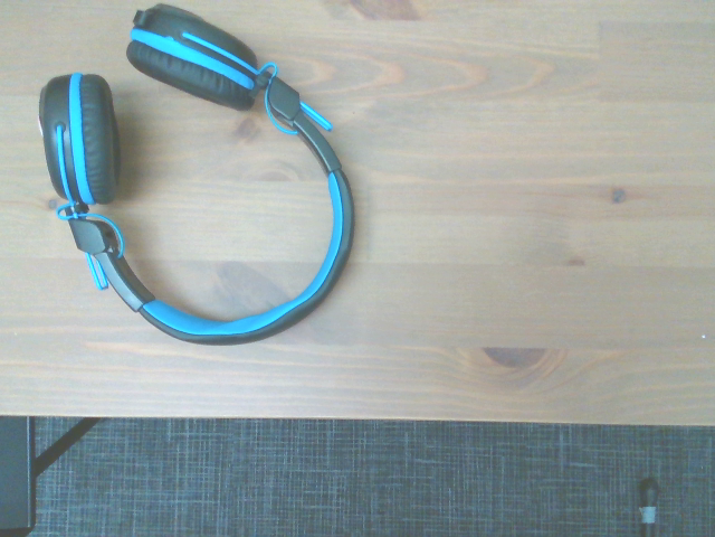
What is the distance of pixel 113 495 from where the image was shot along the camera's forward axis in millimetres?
1102

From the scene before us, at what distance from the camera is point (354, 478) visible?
3.596 ft

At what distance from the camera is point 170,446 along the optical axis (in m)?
1.105

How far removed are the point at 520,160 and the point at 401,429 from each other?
0.792 metres

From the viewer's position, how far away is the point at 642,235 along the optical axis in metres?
0.375

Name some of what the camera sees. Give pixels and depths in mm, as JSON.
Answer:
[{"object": "headphone", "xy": [323, 267], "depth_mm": 353}]

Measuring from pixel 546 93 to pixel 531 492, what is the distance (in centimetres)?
86.9

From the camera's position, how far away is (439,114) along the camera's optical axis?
379 millimetres

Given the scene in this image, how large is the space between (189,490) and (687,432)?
80.7 centimetres

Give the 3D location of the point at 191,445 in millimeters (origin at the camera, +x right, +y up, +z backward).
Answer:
(-271, -297, -1104)

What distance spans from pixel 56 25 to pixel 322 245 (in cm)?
19.3

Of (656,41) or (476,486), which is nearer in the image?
(656,41)

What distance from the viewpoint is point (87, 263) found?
376 millimetres

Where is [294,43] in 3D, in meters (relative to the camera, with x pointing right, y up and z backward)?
(-0.036, 0.123, -0.381)

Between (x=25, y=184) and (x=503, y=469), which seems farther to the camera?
(x=503, y=469)

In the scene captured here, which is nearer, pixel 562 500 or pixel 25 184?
pixel 25 184

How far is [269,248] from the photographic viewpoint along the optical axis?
0.377m

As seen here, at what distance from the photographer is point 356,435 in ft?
3.608
